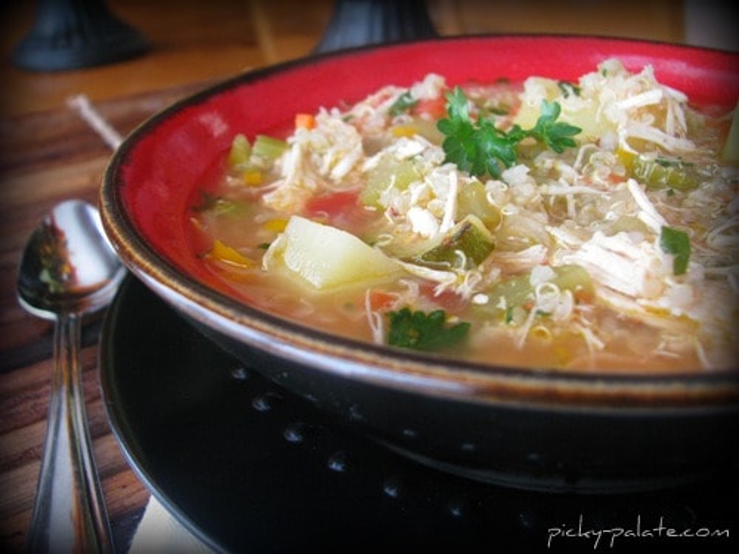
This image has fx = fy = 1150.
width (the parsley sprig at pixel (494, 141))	2.8 cm.
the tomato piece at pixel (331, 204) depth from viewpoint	33.9 cm.
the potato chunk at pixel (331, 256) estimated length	3.1 cm.
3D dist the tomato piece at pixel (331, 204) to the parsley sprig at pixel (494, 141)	5.2 cm.
